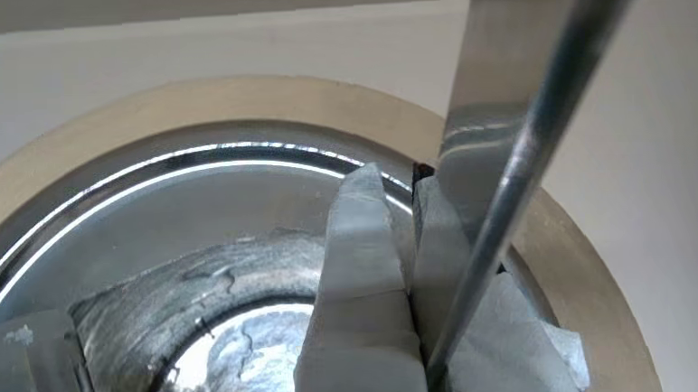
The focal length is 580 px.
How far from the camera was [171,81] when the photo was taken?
27.0cm

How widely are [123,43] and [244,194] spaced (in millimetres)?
99

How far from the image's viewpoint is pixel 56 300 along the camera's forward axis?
223mm

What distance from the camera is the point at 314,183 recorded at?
0.813ft

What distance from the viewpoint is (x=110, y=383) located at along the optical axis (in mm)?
208

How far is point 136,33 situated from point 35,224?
10.3 centimetres

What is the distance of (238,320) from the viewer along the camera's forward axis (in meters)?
0.221

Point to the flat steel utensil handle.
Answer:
(543, 19)

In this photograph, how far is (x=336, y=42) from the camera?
0.923 feet

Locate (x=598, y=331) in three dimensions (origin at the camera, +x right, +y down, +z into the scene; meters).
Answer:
(0.097, 0.052, 0.222)

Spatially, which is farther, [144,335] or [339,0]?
[339,0]

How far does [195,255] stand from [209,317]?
2.7cm

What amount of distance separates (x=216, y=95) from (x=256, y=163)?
0.038 metres

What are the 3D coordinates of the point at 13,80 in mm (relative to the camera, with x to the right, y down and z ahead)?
(-152, -52, 266)

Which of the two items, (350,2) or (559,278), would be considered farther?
(350,2)

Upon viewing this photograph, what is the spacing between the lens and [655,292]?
0.232 meters

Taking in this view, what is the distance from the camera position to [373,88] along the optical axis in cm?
27.1
